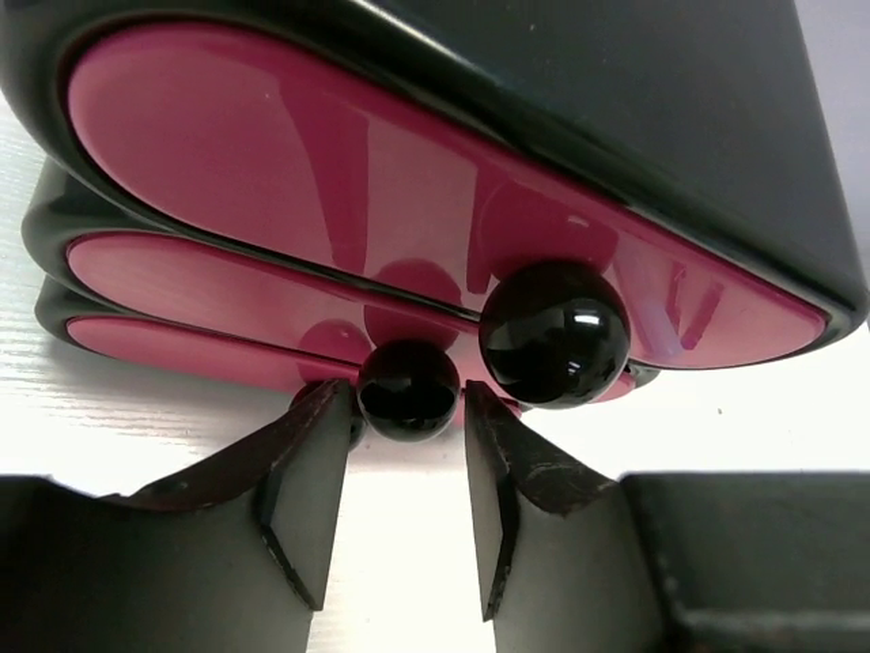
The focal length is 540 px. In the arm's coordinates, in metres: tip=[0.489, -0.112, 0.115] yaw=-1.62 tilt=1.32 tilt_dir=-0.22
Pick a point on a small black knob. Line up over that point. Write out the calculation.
Small black knob: at (409, 388)
Going straight down, the gripper lands at: (405, 391)
Gap right in the image ≈ -0.001 m
Gap up in the image ≈ 0.000 m
Image right, in the arm's axes = (cos(yaw), sin(yaw)) = (cos(-1.62), sin(-1.62)) = (-0.049, -0.999)
Image up, in the arm's axes = (-sin(yaw), cos(yaw)) = (0.999, -0.049)
Move = gap right × image right + gap up × image up = -0.001 × (-0.049, -0.999) + 0.000 × (0.999, -0.049) = (0.000, 0.001) m
New position = tip + move = (0.489, -0.112) + (0.000, 0.001) = (0.489, -0.111) m
Distance to move = √(0.000² + 0.001²) = 0.001 m
Lined up before moving (within 0.02 m)? 0.001 < 0.02, so yes
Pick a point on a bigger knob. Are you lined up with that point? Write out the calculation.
Bigger knob: at (556, 333)
Going straight down, the gripper lands at: (405, 391)
Gap right in the image ≈ -0.003 m
Gap up in the image ≈ -0.002 m
Image right, in the arm's axes = (cos(yaw), sin(yaw)) = (cos(-1.62), sin(-1.62)) = (-0.049, -0.999)
Image up, in the arm's axes = (-sin(yaw), cos(yaw)) = (0.999, -0.049)
Move = gap right × image right + gap up × image up = -0.003 × (-0.049, -0.999) + (-0.002) × (0.999, -0.049) = (-0.002, 0.003) m
New position = tip + move = (0.489, -0.112) + (-0.002, 0.003) = (0.487, -0.109) m
Distance to move = √((-0.002)² + 0.003²) = 0.004 m
Lined up (within 0.02 m)? 0.004 < 0.02, so yes
